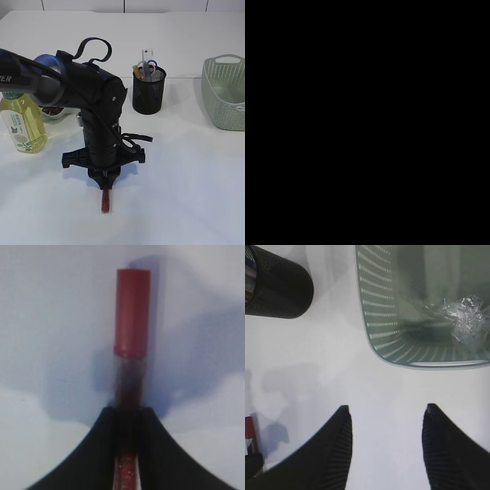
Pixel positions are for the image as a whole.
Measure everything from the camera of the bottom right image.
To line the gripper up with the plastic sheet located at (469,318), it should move 8.5 cm right and 0.5 cm up.
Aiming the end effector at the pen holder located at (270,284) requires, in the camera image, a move up.
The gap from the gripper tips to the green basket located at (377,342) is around 13.8 cm.
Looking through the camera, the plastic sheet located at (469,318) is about 25.1 cm away.
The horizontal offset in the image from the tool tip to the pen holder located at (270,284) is 12.3 cm left.
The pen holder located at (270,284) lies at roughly 27.7 cm from the camera.
